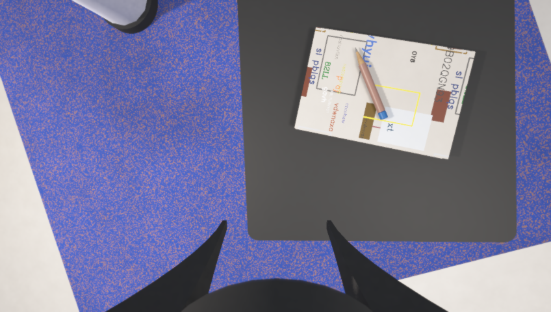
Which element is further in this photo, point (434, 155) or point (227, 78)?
point (227, 78)

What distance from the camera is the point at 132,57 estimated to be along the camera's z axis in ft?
1.429

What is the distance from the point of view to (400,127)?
14.41 inches

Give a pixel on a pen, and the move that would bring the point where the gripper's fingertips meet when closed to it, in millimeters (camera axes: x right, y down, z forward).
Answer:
(371,87), offset (127, -132, 200)

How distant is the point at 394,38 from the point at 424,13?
0.162 feet

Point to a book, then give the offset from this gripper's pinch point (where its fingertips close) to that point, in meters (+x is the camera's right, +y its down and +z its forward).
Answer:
(401, 84), offset (0.170, -0.136, 0.204)

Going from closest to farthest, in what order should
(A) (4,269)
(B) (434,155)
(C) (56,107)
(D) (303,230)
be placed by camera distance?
(B) (434,155) < (D) (303,230) < (C) (56,107) < (A) (4,269)

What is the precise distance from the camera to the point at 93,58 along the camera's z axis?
0.445 meters

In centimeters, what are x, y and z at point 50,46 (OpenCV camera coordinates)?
(-38.0, -18.5, 45.5)

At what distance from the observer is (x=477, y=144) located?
370 mm

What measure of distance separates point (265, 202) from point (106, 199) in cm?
27.1

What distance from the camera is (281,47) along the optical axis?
1.318ft

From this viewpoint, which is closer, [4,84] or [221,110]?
[221,110]

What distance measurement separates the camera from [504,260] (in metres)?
0.956

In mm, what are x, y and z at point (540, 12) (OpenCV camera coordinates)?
(893, -484, 908)

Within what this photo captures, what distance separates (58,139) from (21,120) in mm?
79

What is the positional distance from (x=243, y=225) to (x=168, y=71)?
271 mm

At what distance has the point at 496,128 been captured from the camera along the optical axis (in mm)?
366

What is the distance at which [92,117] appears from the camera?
0.450m
